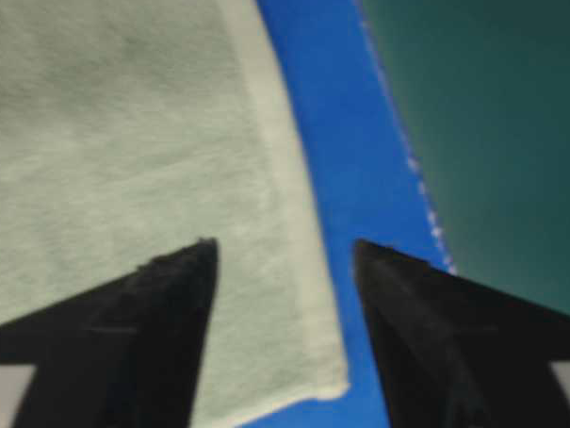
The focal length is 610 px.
depth at the point at <401, 348>: 12.6 centimeters
corner hem (x, y): <327, 375>
